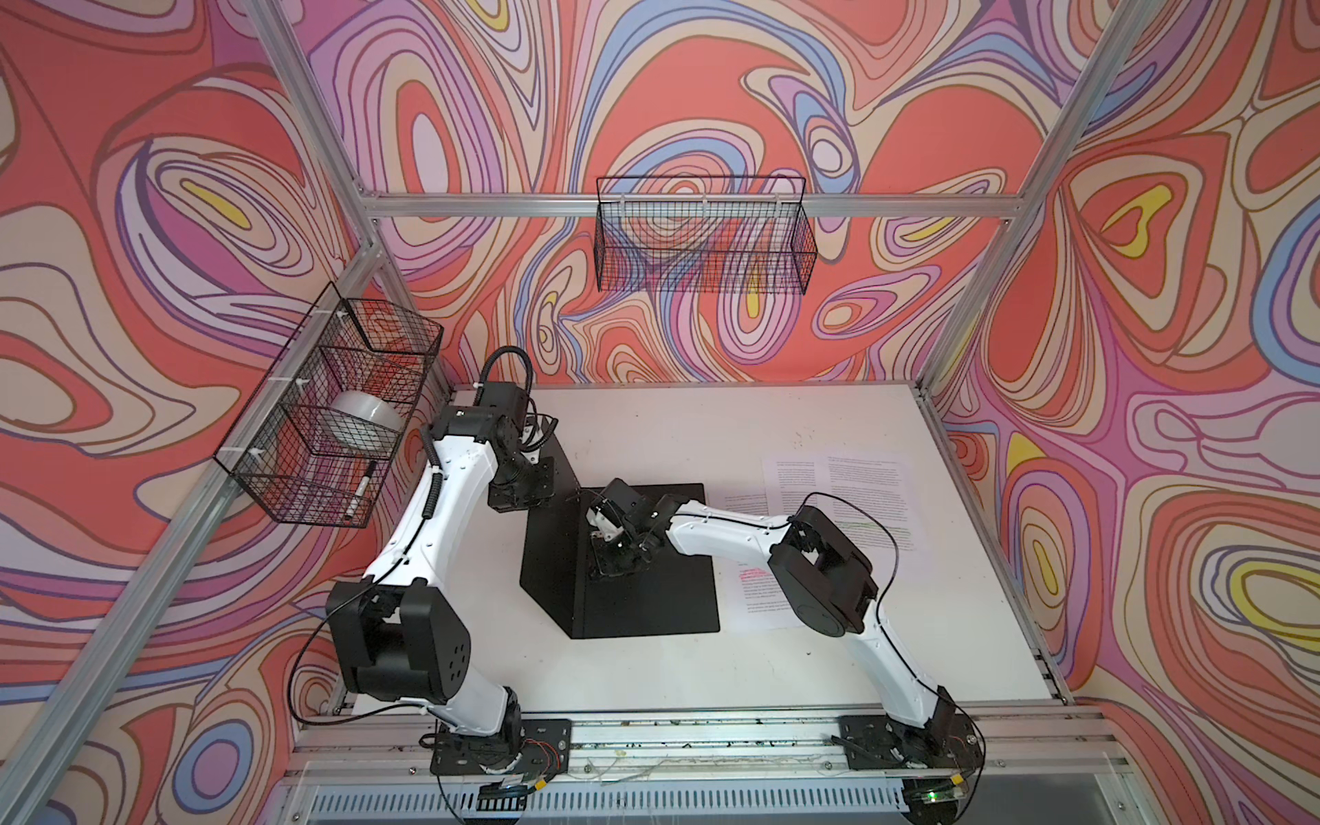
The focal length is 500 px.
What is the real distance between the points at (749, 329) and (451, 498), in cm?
84.2
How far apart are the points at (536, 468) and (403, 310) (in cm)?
37.4
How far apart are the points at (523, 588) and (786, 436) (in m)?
0.690
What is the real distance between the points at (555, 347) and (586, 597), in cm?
58.9
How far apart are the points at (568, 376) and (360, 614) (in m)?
0.865
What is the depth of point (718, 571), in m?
0.926
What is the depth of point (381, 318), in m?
0.965
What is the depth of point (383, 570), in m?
0.444
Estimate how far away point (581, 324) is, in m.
1.147
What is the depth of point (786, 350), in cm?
120.9
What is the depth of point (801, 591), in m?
0.544
